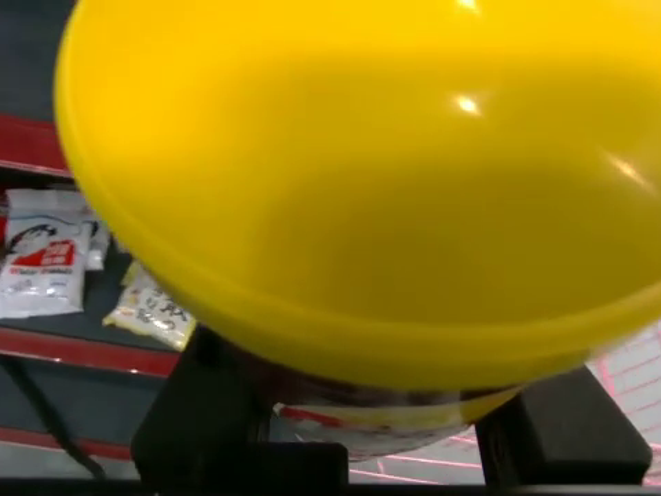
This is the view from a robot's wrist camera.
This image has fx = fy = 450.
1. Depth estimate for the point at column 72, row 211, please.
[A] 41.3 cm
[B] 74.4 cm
B
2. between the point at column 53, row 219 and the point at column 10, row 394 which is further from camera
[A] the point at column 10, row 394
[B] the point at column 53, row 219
A
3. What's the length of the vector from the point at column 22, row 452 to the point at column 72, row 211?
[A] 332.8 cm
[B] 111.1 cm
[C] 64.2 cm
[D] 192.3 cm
C
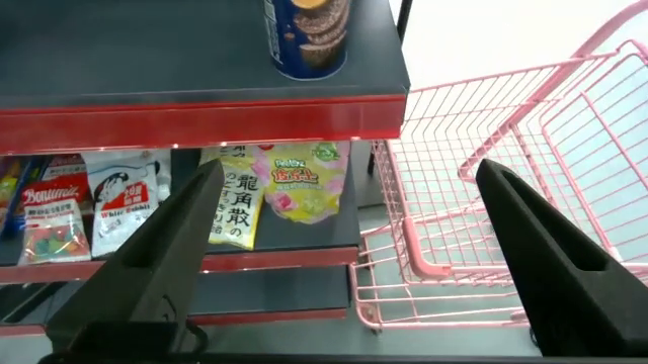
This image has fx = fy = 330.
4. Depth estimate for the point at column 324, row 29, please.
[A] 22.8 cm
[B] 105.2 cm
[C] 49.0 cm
A
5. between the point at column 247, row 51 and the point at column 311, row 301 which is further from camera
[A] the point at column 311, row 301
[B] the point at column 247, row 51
A
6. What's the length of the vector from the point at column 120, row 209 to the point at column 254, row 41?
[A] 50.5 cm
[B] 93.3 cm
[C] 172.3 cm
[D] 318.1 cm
A
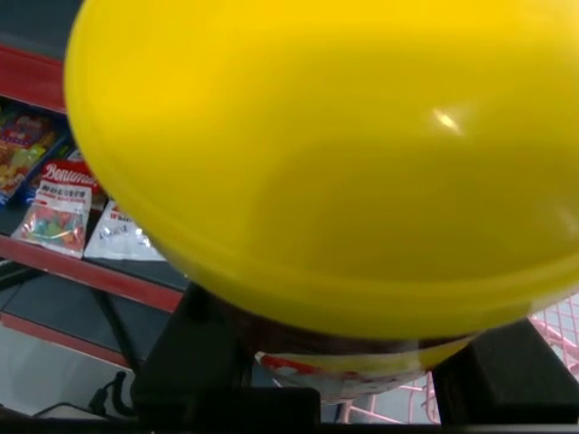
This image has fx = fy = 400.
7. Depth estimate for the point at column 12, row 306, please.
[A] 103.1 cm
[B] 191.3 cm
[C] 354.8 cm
A
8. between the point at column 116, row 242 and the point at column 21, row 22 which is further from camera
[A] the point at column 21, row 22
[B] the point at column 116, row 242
B
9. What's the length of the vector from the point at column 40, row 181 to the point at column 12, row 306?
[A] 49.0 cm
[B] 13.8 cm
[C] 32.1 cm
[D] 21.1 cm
A
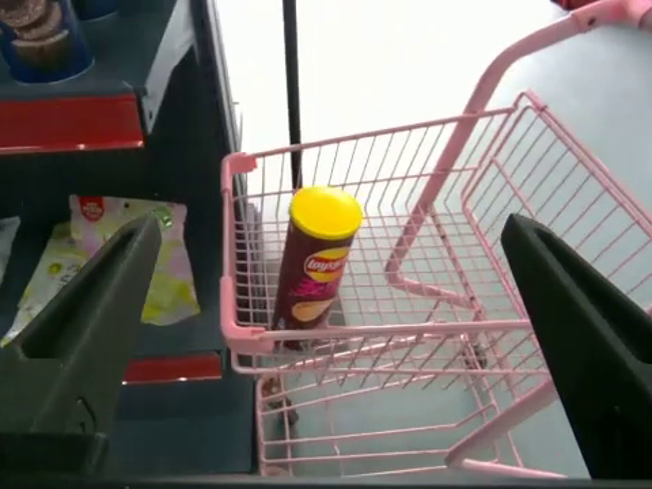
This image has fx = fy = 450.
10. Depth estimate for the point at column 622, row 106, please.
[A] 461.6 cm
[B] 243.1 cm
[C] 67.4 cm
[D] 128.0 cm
B
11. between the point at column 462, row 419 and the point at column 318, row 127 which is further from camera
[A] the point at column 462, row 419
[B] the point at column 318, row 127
B
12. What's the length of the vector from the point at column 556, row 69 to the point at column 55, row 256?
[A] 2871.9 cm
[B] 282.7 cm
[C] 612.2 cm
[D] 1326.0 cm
B
